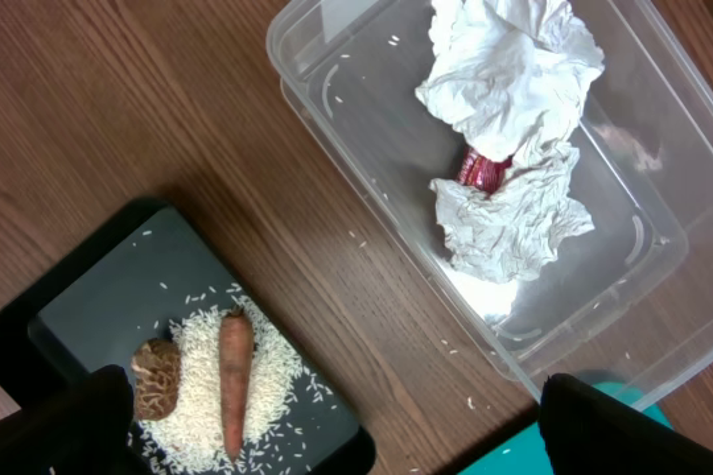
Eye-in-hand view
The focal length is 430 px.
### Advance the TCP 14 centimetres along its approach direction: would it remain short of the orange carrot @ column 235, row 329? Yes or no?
yes

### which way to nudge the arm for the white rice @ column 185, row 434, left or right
left

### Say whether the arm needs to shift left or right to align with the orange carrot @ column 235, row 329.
left

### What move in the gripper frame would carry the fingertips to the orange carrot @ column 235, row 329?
left: 7.7 centimetres, down: 13.3 centimetres and forward: 19.1 centimetres

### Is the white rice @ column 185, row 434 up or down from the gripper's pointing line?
down

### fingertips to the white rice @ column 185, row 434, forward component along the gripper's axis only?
17.5 centimetres

